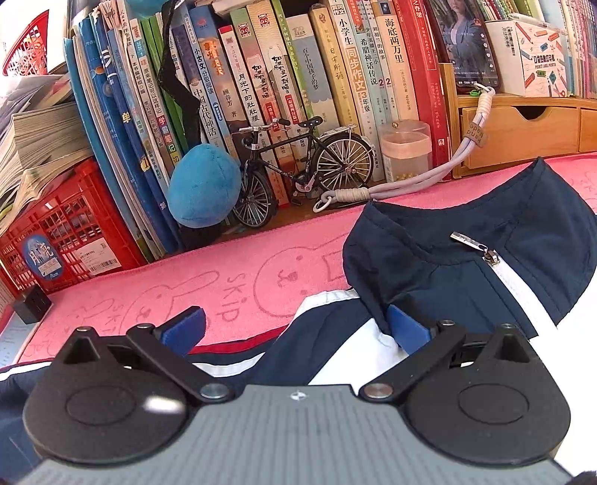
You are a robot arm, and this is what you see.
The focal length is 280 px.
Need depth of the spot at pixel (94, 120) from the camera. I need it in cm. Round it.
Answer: 20
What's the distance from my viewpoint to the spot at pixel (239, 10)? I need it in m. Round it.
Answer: 0.20
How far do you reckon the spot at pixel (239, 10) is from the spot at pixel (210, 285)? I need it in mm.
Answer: 263
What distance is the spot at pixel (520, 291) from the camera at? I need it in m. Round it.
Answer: 0.12
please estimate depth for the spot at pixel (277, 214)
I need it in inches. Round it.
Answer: 11
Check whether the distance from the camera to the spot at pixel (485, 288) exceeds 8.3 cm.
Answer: Yep.
